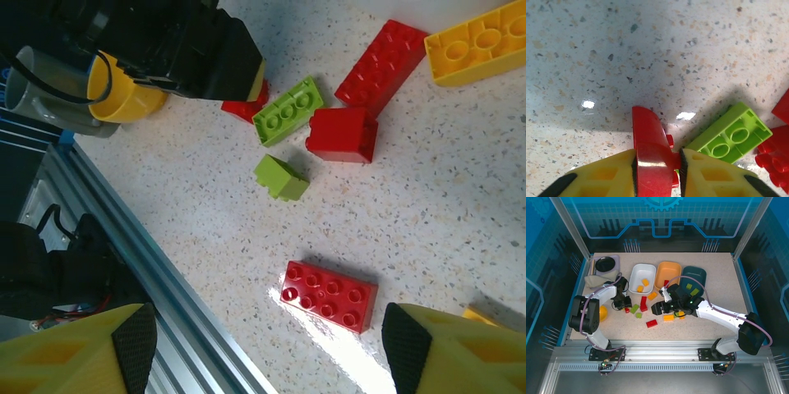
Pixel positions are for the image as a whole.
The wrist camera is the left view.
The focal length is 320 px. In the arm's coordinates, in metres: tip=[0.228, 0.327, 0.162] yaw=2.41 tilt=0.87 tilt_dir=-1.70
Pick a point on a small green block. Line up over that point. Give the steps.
Small green block: pixel (278, 177)
Where the gripper would land: (393, 291)
Error right in the picture ~ -0.069 m
Error up in the picture ~ 0.084 m
Picture right, in the arm's axes = (cos(yaw), sin(yaw)) = (cos(2.41), sin(2.41)) = (-0.744, 0.668)
Picture up, in the arm's axes = (-sin(yaw), cos(yaw)) = (-0.668, -0.744)
Move = error right * picture right + error up * picture up = -0.069 * (-0.744, 0.668) + 0.084 * (-0.668, -0.744) = (-0.005, -0.109) m
New position = tip + move = (0.228, 0.327) + (-0.005, -0.109) = (0.223, 0.218) m
Distance to move = sqrt((-0.005)**2 + (-0.109)**2) = 0.109 m
Already lined up (within 0.02 m)? 0.109 >= 0.02, so no
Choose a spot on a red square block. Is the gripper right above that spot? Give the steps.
Red square block: pixel (341, 133)
Where the gripper would land: (393, 291)
Error right in the picture ~ -0.018 m
Error up in the picture ~ 0.106 m
Picture right, in the arm's axes = (cos(yaw), sin(yaw)) = (cos(2.41), sin(2.41)) = (-0.744, 0.668)
Picture up, in the arm's axes = (-sin(yaw), cos(yaw)) = (-0.668, -0.744)
Move = error right * picture right + error up * picture up = -0.018 * (-0.744, 0.668) + 0.106 * (-0.668, -0.744) = (-0.057, -0.091) m
New position = tip + move = (0.228, 0.327) + (-0.057, -0.091) = (0.171, 0.236) m
Distance to move = sqrt((-0.057)**2 + (-0.091)**2) = 0.107 m
Lined up (within 0.02 m)? 0.107 >= 0.02, so no
